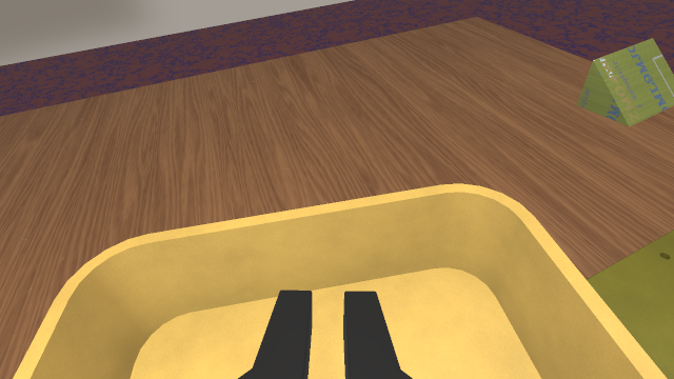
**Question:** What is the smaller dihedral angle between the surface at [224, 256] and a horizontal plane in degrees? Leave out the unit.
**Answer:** 90

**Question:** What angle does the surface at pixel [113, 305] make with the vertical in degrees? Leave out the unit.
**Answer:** 0

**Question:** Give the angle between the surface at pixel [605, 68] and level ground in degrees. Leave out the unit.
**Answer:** 42

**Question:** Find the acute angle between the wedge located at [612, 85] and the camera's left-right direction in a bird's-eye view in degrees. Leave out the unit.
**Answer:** 27

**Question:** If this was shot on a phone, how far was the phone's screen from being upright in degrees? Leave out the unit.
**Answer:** 40

